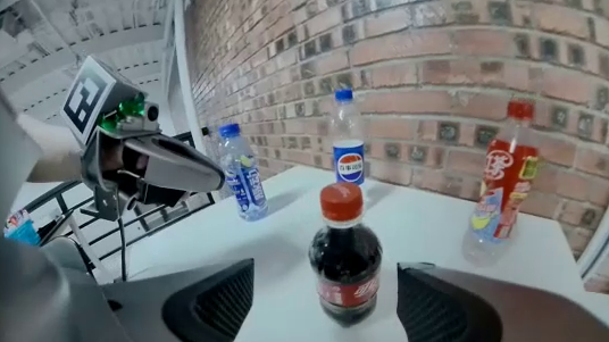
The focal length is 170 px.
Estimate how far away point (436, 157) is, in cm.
34.7
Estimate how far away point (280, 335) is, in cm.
15.4
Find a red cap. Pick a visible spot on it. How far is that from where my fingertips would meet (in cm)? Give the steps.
Where the fingertips would meet: at (311, 258), depth: about 10.7 cm
Red cap: at (342, 202), depth: about 10.7 cm
Ahead = object depth - fingertip depth = 10.7 - 10.7 = 0.0 cm
Right of the fingertips: about 2.0 cm
Down from the fingertips: about -3.8 cm
Straight-line distance = sqrt(ahead^2 + right^2 + down^2) = sqrt(0.0^2 + 2.0^2 + (-3.8)^2) = 4.3 cm
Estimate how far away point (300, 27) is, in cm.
43.9
